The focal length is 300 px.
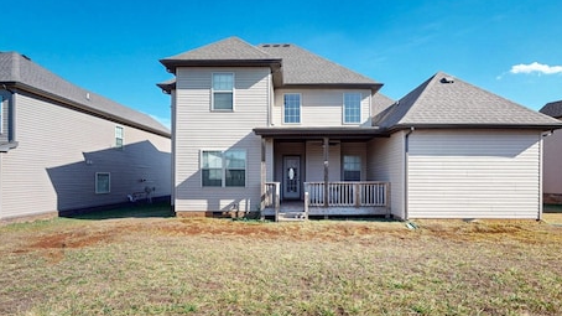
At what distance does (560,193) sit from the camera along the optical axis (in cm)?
1602

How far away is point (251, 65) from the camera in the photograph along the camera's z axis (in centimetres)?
1082

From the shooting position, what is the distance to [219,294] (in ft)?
13.0

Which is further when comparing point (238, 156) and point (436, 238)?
point (238, 156)

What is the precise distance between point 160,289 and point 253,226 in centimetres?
507

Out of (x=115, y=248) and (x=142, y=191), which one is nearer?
(x=115, y=248)

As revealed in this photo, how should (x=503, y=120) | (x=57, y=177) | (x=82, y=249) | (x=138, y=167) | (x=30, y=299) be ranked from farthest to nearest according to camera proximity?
(x=138, y=167)
(x=57, y=177)
(x=503, y=120)
(x=82, y=249)
(x=30, y=299)

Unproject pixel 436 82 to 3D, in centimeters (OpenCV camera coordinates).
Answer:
(618, -296, 1173)

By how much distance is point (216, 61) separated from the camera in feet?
35.2

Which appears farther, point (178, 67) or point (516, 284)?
point (178, 67)

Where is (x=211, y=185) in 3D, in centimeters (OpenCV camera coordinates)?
(-256, 104, 1095)

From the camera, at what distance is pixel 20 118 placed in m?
10.8

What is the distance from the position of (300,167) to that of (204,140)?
174 inches

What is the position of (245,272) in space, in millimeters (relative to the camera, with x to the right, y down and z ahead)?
(-586, 1930, 4878)

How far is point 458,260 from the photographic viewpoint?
5341mm

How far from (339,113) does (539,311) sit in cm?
1029

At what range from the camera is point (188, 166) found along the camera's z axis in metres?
10.9

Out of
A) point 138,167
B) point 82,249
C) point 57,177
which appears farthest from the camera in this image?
point 138,167

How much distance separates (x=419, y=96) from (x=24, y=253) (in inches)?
488

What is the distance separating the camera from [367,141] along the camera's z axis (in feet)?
42.8

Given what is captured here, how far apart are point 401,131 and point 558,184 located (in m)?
13.6

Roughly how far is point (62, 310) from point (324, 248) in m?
4.64

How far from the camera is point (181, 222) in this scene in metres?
9.85
